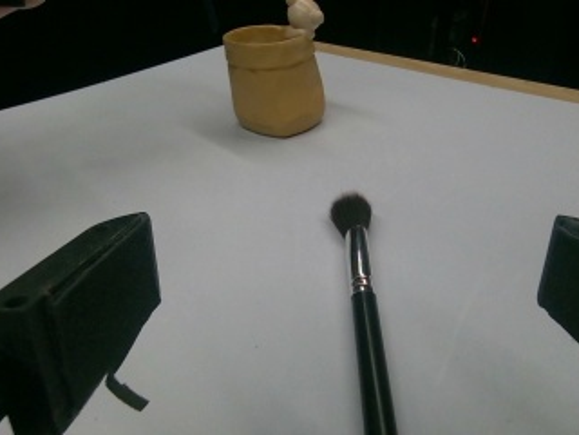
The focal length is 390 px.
Using only one horizontal arrow key, which one, right or left, walks a crosshair from the handle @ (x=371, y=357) onto the tan cup?
=> left
Told to pick the object farther left in the photo, which should the robot choose: the tan cup or the handle?
=> the tan cup
Ranking the objects by how close they appear to the image's bottom edge, closest first, does the handle rank above the tan cup?
=> yes
Which statement about distance from the camera is false: the tan cup is nearer or the handle is nearer?
=> the tan cup is nearer
Plotting raw top-origin pixel (x, y) centers on a standard y-up chart, which point sits nearer the chart's bottom, the handle or the tan cup?
=> the tan cup
